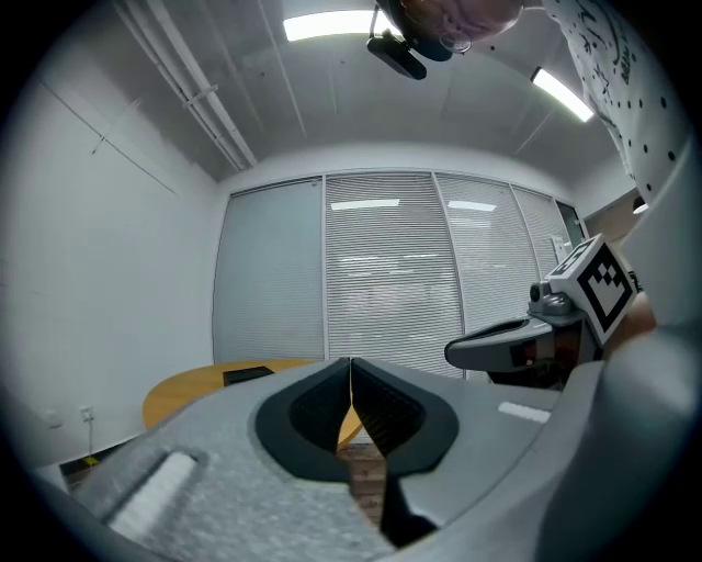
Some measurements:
* **dist pixel x=348, y=228 to pixel x=483, y=360 (feet):** 5
* **direct distance pixel x=451, y=259–pixel x=326, y=332 (feet):** 4
* **pixel x=438, y=333 / pixel x=473, y=266 distance (feet):** 2
* **pixel x=473, y=266 distance from lens (feet):** 4
